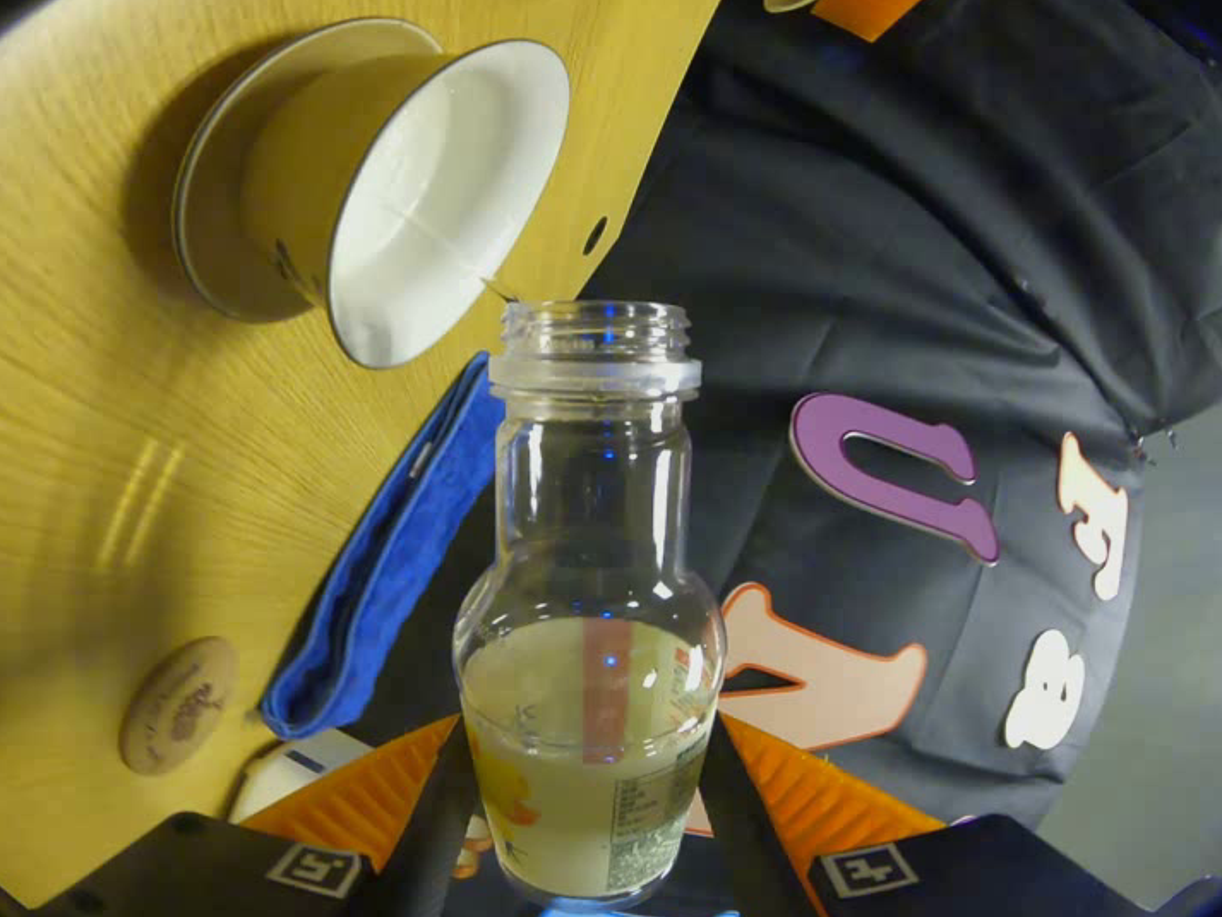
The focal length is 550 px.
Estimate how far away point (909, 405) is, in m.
0.698
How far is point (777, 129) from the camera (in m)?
0.555
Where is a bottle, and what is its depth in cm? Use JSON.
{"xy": [592, 631], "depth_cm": 9.0}
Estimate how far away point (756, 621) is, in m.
0.578
